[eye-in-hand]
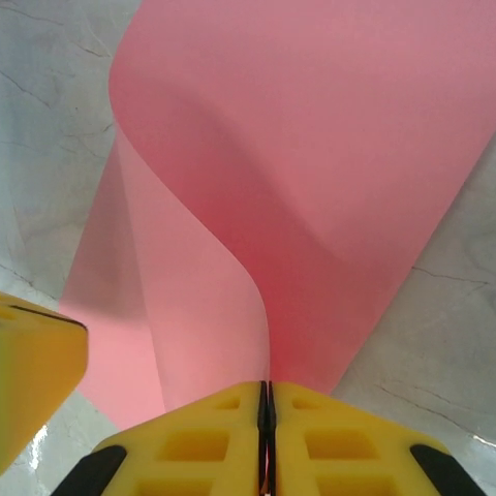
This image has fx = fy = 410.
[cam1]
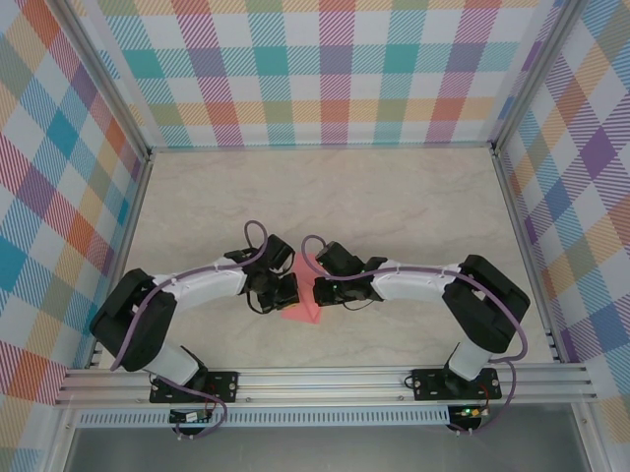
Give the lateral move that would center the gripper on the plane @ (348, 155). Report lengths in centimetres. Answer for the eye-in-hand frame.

2.0 right

